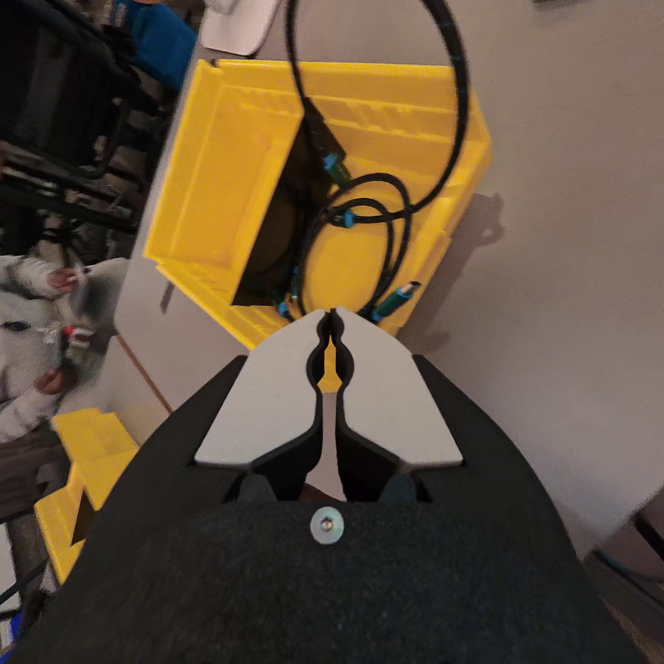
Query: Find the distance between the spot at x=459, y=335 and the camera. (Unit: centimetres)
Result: 24.2 centimetres
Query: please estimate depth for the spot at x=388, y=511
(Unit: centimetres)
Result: 5.1 centimetres
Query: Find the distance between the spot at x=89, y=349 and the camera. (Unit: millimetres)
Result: 872 millimetres
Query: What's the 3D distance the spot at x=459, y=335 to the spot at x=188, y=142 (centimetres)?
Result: 34.8 centimetres
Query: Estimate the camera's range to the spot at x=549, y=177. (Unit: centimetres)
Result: 21.0 centimetres
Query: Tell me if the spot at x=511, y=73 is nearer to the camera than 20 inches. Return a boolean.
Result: true
